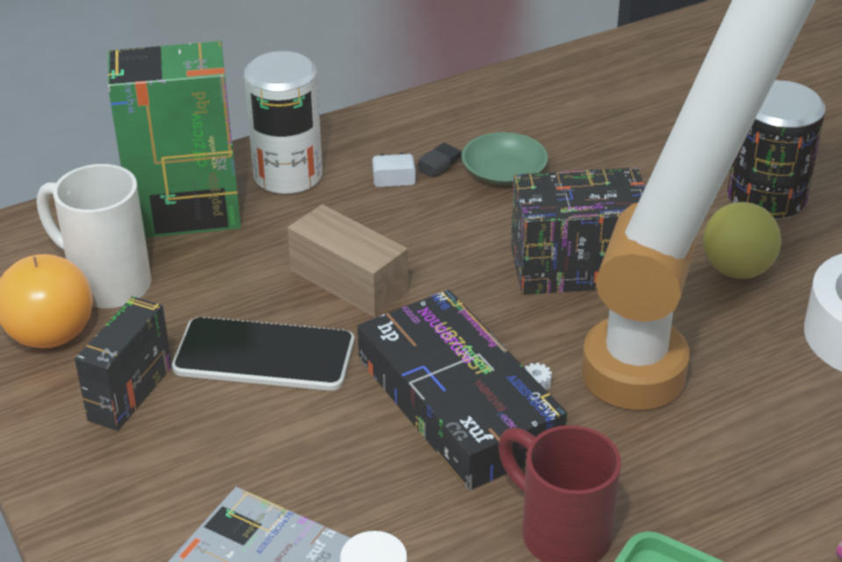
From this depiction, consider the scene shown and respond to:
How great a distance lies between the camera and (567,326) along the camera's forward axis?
125.7cm

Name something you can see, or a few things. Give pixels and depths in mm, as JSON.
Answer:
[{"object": "mug", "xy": [558, 510], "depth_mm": 1018}, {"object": "bowl", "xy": [503, 156], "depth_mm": 1446}]

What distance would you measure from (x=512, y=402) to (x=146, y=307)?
0.299m

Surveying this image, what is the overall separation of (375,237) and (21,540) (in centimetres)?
39.1

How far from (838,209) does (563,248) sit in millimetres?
299

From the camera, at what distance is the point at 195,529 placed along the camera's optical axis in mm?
1083

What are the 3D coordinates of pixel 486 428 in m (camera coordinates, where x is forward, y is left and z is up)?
(1.107, -0.049, -0.110)

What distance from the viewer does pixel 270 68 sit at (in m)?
1.349

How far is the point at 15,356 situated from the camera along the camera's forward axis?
1230 millimetres

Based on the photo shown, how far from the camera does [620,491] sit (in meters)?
1.111

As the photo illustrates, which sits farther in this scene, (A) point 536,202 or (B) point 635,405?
(A) point 536,202

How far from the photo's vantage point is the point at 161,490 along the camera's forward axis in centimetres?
111.4

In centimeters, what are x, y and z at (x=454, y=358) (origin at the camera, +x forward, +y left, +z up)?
(116.7, -2.7, -6.1)

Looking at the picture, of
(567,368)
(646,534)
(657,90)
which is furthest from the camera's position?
(657,90)

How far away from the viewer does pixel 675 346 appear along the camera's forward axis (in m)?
1.184

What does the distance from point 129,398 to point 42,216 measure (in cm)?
22.1

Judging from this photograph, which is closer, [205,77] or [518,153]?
[205,77]

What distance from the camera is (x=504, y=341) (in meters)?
1.242
